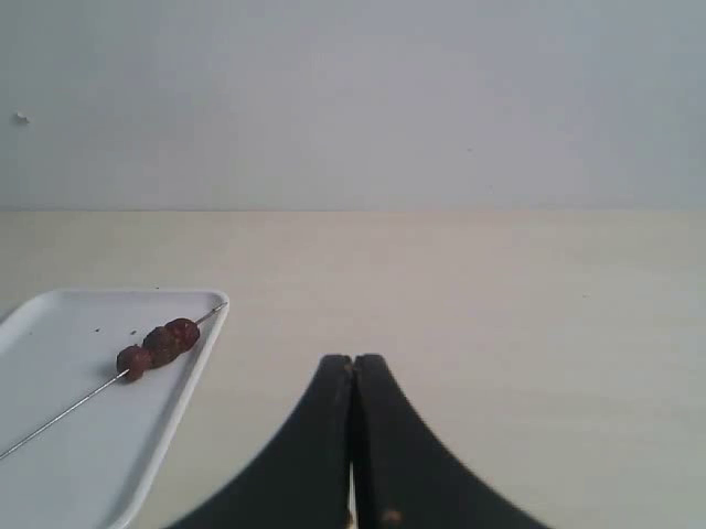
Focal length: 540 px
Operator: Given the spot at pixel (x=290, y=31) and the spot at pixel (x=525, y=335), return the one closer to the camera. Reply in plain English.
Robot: the spot at pixel (x=525, y=335)
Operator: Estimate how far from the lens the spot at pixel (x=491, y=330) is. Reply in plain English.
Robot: 47.2 centimetres.
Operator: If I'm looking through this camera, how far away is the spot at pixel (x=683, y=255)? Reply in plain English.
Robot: I'd say 58.5 centimetres.
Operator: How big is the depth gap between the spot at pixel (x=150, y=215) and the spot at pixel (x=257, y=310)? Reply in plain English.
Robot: 20.3 centimetres more distance.
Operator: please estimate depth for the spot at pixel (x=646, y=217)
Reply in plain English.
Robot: Its depth is about 66.9 centimetres.
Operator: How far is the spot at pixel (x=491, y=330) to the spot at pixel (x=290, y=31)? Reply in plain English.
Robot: They're about 38.6 centimetres apart.
